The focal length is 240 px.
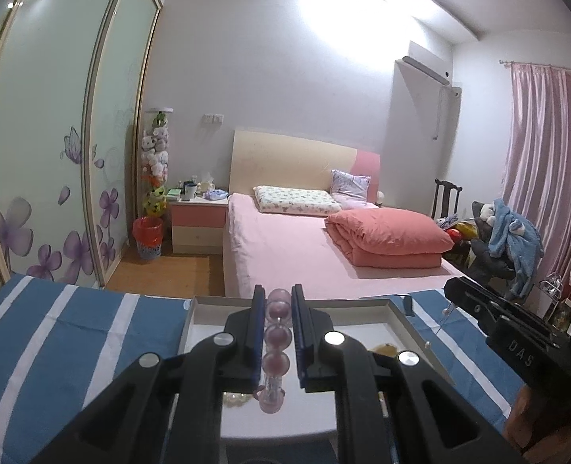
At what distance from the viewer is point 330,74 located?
1.962 meters

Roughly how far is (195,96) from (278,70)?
76.8 cm

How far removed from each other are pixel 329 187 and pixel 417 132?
4.499 feet

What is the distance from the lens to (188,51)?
5.194ft

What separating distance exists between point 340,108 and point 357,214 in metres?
1.319

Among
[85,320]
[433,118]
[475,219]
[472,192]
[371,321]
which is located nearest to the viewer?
[85,320]

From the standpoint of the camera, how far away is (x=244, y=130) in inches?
78.26

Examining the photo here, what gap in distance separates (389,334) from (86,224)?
1571mm

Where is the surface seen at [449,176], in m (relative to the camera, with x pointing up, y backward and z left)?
(0.720, -2.571, -2.118)

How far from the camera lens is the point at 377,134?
2.297 meters

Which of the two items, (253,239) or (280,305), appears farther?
(253,239)

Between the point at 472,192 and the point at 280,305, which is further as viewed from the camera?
the point at 472,192

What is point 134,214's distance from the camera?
1.914 m

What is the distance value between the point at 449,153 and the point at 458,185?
45.3 cm

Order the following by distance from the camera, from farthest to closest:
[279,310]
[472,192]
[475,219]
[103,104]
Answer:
[472,192] > [475,219] > [103,104] > [279,310]

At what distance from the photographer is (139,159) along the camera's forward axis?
1.737 metres

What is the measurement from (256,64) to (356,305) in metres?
2.171

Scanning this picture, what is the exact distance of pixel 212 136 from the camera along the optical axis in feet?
6.381

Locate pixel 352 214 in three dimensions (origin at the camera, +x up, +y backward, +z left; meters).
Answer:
(0.103, -1.399, -0.393)

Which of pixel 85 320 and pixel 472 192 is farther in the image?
pixel 472 192

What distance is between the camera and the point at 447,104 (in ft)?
7.723

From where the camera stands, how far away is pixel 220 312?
33.1cm

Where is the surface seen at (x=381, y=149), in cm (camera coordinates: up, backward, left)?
(88.0, -236.4, -102.6)
